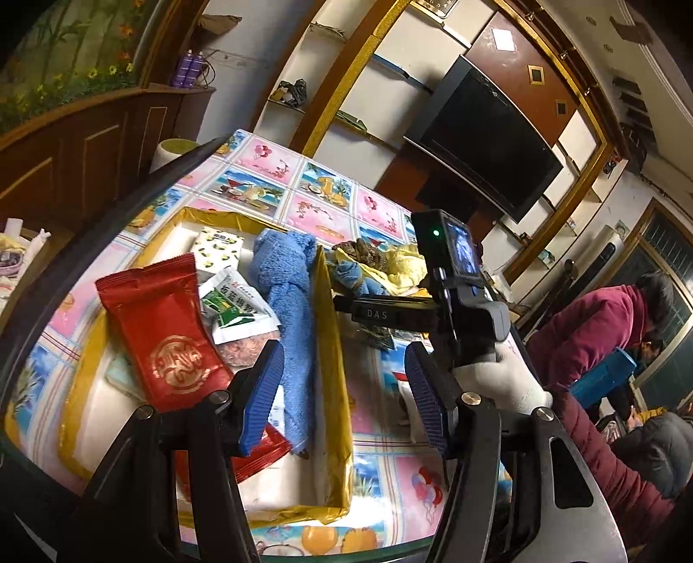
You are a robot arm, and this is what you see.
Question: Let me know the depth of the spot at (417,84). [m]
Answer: 1.267 m

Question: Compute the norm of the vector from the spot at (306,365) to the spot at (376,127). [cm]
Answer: 164.3 cm

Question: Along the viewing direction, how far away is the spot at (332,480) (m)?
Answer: 0.142 m

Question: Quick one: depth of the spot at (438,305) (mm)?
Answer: 194 mm

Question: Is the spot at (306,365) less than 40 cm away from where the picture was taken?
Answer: Yep

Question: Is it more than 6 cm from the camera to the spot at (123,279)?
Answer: Yep

